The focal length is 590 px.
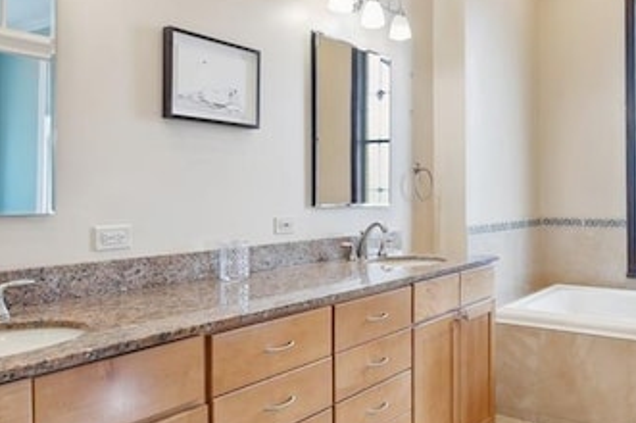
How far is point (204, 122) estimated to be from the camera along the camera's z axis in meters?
2.14

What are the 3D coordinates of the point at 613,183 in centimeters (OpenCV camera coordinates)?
(205, -19, 383)

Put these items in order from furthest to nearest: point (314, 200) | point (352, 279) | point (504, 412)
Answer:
1. point (504, 412)
2. point (314, 200)
3. point (352, 279)

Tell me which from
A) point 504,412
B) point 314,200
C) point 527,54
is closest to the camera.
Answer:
point 314,200

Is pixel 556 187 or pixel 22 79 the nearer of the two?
pixel 22 79

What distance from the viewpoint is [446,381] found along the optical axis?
2347 millimetres

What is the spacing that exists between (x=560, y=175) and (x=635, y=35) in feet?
3.56

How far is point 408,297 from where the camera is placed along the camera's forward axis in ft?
6.90

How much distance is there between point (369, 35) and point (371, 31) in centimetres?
2

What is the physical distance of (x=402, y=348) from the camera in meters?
2.08

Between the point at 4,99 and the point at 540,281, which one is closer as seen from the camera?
the point at 4,99

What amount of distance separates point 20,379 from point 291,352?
69 cm

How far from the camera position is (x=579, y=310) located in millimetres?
3738

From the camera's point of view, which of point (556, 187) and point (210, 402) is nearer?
point (210, 402)

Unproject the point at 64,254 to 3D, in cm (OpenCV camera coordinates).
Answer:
(-70, 12, 178)

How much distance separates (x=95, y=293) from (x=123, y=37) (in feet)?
2.58

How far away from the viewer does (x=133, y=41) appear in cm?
194

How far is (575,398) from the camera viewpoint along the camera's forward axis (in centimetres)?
288

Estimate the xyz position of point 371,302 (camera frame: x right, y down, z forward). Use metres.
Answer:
(0.19, 0.30, 1.94)

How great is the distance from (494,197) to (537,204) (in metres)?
0.77

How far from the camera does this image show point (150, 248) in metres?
1.99

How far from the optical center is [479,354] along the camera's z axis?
257 cm

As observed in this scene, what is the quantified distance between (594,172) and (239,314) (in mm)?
3246
